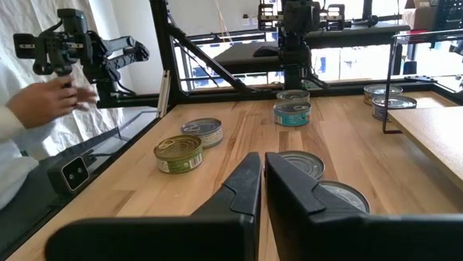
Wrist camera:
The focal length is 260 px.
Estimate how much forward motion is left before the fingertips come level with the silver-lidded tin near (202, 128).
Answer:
Close to 39.0cm.
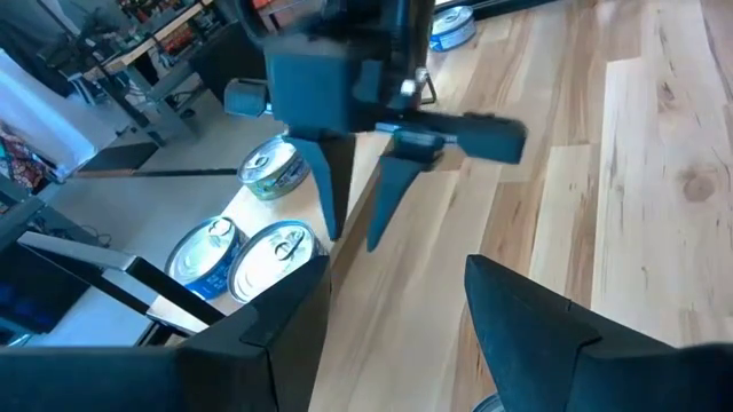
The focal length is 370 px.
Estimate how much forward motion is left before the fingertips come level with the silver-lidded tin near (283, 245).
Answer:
Close to 20.0cm.
